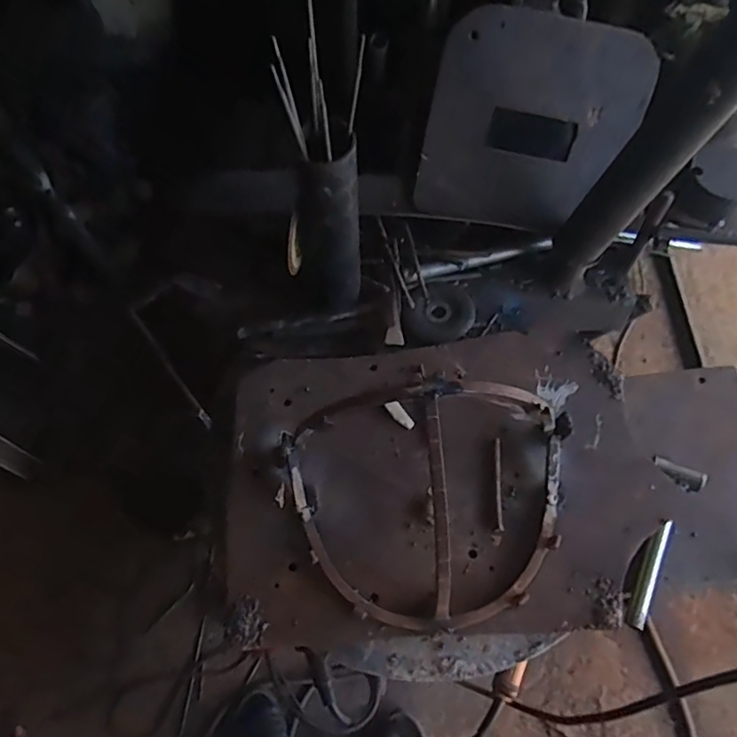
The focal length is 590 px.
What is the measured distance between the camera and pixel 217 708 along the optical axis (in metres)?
1.181

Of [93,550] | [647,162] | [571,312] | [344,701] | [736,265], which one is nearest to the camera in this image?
[647,162]

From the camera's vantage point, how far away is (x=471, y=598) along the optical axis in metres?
0.507

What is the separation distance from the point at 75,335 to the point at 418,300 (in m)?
1.354

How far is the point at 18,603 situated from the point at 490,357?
1.237 metres

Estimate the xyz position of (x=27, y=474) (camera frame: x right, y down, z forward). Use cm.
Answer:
(-86.0, 26.9, 141.8)

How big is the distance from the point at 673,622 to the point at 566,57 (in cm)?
119.9

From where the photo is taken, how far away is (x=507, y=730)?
1181 mm

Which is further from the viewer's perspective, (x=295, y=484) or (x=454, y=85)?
(x=454, y=85)

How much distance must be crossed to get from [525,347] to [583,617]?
0.269 meters

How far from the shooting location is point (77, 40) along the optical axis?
188.1 centimetres

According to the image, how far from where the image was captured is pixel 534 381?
0.606m

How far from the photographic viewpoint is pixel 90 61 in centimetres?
194.3

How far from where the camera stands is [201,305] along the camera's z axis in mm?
727

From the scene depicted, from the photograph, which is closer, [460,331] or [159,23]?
[460,331]

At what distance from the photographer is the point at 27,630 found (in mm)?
1232

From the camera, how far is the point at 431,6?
628 mm

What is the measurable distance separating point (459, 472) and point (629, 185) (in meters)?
0.307

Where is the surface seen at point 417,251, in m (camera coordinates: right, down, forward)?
(0.054, -0.128, 0.682)

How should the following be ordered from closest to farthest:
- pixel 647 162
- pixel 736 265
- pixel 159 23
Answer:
pixel 647 162 → pixel 736 265 → pixel 159 23

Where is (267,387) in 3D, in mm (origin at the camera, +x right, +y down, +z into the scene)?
(-105, 22, 600)

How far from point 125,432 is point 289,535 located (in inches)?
35.87

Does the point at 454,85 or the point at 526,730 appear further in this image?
the point at 526,730
